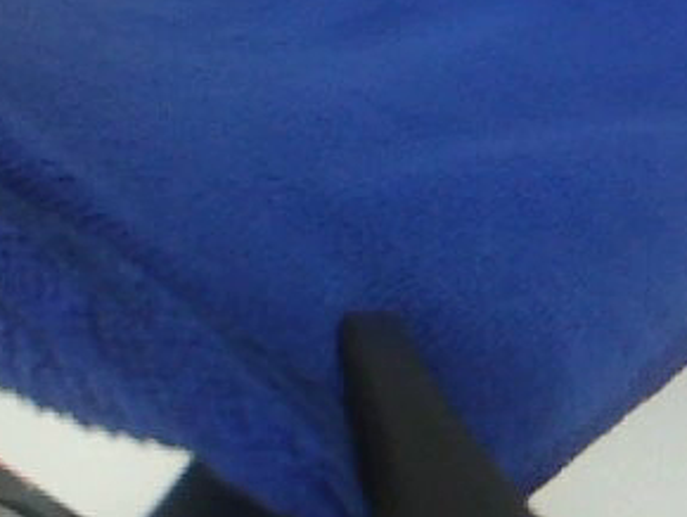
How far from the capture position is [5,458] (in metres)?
0.518

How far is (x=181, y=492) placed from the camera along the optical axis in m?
0.088

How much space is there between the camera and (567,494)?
458 millimetres

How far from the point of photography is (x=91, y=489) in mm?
506

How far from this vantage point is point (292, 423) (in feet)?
0.318

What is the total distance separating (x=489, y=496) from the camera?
88 millimetres
